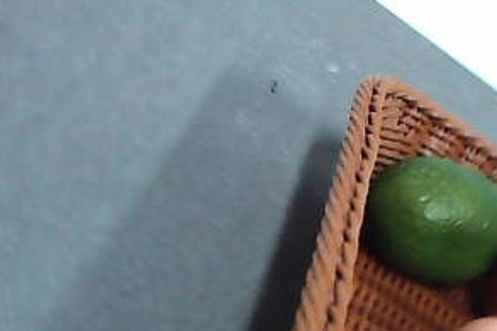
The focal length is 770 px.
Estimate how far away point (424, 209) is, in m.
0.341
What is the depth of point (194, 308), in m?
0.291
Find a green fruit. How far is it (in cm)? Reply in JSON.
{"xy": [438, 218], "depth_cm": 34.2}
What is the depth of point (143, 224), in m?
0.305
